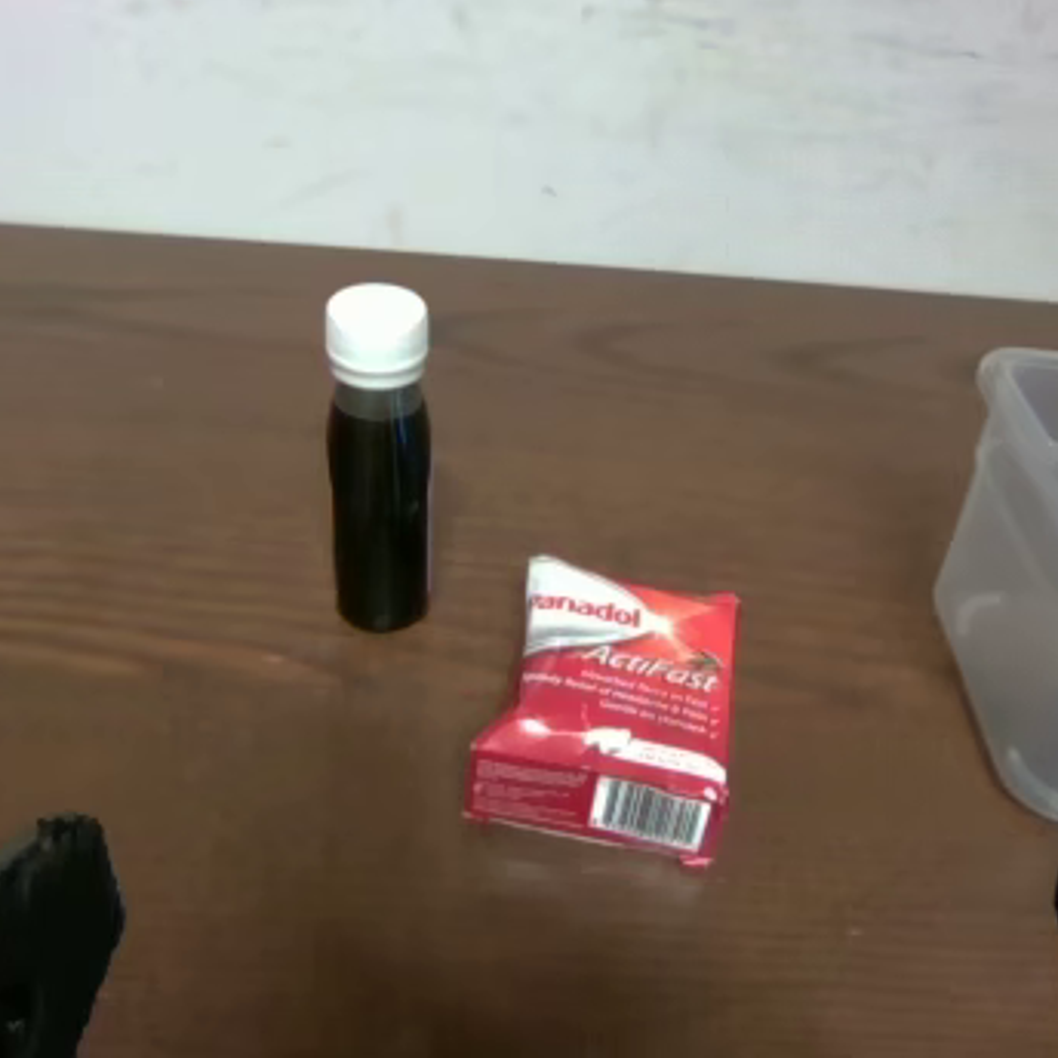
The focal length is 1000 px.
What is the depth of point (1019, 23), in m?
0.532
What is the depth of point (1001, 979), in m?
0.260
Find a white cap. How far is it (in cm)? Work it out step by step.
Position in the image: (376, 315)
Opposite edges: (376, 284), (376, 389)
Size in the image = 389 - 284 = 105 px
True size ≈ 3.0 cm
Depth = focal length · true size / size in the image = 1000 · 3.0 / 105 = 28.6 cm
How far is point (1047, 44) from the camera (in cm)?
53.9
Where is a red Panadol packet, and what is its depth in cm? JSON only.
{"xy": [601, 761], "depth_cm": 26.6}
